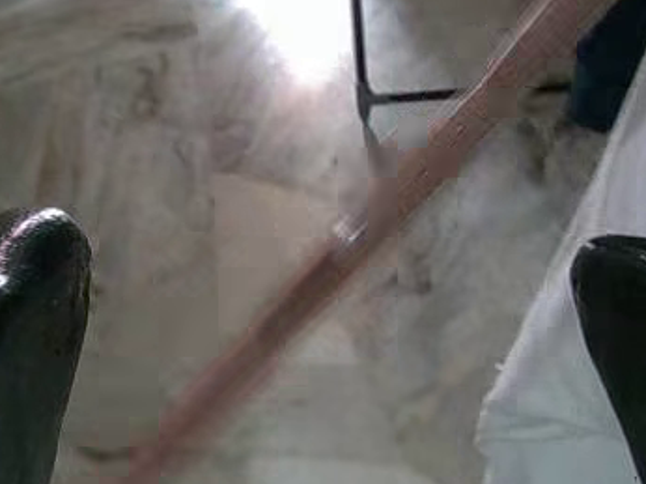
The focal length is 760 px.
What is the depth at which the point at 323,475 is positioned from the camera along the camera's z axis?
88.1 cm

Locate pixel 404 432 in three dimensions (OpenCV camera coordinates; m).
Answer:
(0.095, 0.224, 0.909)

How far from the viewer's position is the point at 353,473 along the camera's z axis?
2.886 feet

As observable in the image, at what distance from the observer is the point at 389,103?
4.368 ft

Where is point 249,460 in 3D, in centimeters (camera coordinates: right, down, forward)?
(-8.7, 25.7, 90.1)

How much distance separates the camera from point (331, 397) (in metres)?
0.951

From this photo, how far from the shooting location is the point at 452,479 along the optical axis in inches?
34.06

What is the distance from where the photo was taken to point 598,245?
0.330 feet

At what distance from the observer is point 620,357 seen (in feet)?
0.308

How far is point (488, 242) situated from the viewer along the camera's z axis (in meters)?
1.116

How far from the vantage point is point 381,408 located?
3.067ft

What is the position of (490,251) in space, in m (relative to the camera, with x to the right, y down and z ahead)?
(0.238, 0.013, 1.100)
